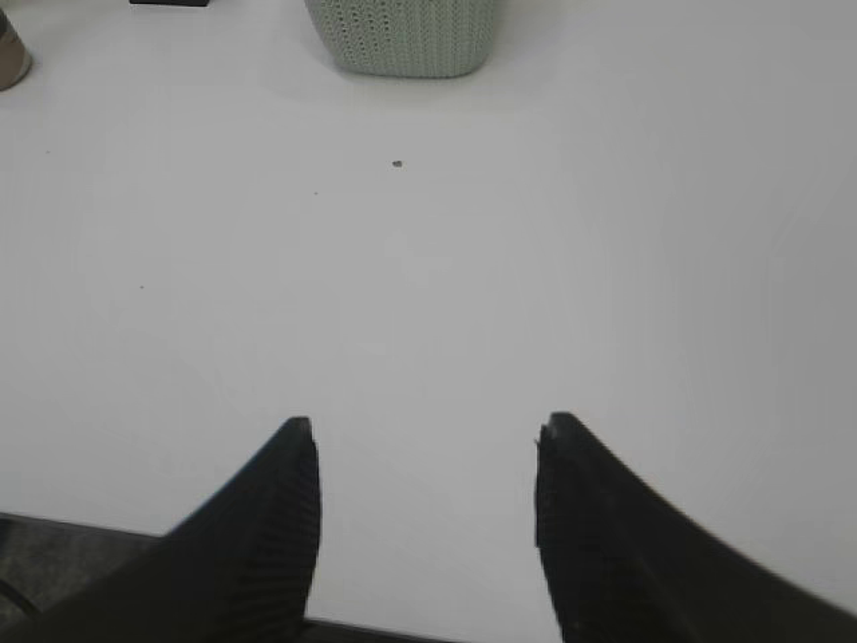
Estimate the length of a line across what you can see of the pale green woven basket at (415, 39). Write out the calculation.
Real size ~ 12.3 cm
Edge pixels: (322, 38), (492, 38)
Size in pixels = 492 - 322 = 170 px
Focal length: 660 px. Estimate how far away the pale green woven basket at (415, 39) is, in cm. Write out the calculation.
Depth = focal length * real size / size in pixels = 660 * 12.3 / 170 = 47.8 cm
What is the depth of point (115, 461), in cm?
34.5
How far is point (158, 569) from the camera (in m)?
0.073
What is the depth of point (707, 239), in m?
0.403
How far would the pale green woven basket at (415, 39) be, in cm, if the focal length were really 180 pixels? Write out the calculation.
Depth = focal length * real size / size in pixels = 180 * 12.3 / 170 = 13.0 cm
